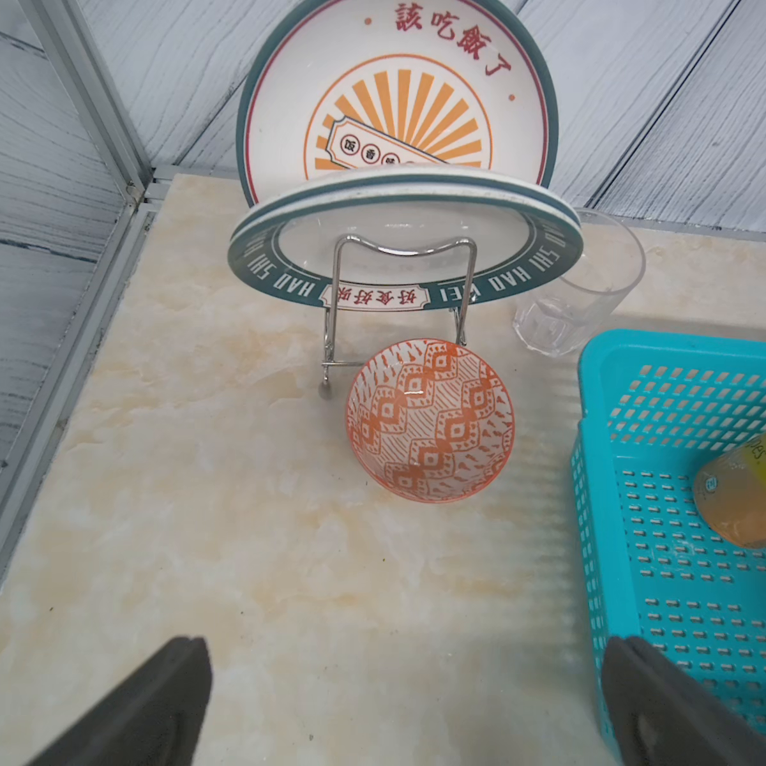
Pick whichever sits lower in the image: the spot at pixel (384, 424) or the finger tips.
The finger tips

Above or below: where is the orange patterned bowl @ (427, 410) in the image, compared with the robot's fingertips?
Above

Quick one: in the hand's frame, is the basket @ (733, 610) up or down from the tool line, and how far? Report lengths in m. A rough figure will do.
down by 0.17

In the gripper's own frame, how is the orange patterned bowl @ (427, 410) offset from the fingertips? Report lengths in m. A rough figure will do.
right by 0.03, down by 0.07, forward by 0.24

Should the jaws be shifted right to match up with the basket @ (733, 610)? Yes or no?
Yes

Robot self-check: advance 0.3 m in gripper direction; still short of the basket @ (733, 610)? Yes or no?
No

